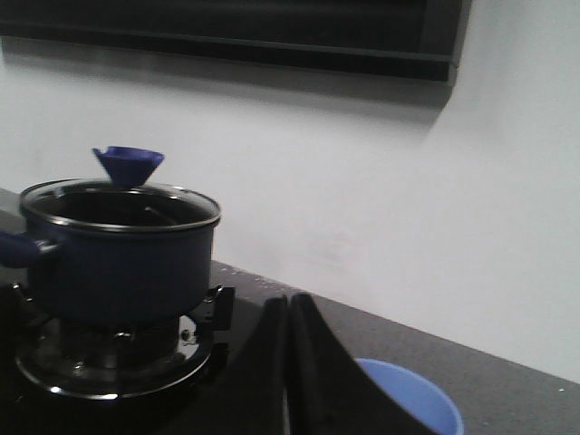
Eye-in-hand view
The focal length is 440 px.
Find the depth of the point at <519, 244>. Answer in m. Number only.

0.507

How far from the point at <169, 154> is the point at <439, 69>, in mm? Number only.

440

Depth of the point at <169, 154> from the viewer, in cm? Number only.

71.7

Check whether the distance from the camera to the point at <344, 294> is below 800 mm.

Yes

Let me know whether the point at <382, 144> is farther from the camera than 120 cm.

No

